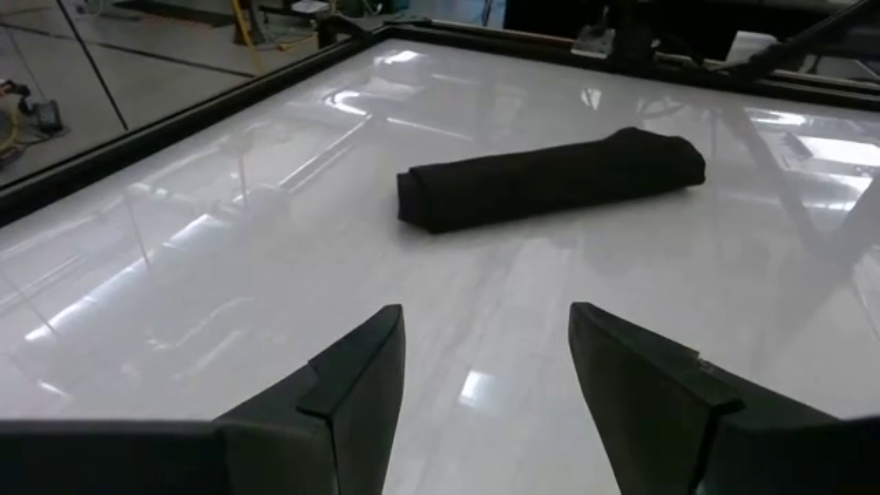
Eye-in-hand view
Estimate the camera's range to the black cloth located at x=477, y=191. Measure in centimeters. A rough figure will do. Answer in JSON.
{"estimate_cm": 33}
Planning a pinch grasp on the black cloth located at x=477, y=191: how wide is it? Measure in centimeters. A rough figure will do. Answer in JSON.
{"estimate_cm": 5}
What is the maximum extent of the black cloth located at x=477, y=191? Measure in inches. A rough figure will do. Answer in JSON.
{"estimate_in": 10}
